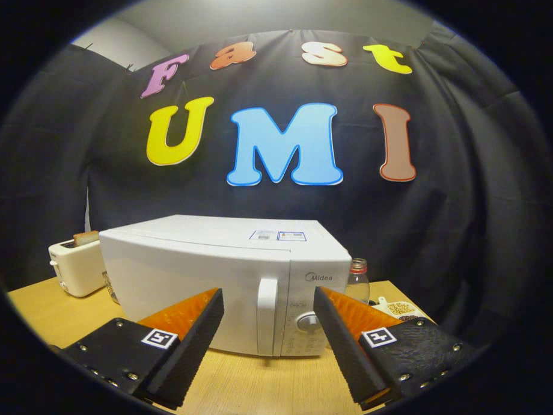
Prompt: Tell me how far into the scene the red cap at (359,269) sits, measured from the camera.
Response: 24.8cm.

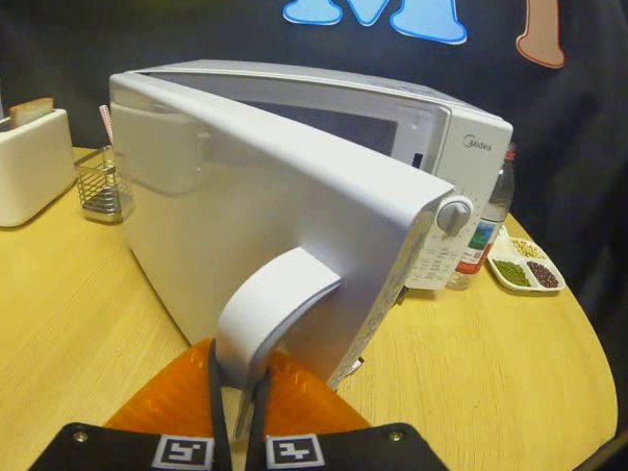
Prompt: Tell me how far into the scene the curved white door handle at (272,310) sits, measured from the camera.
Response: 10.8cm.

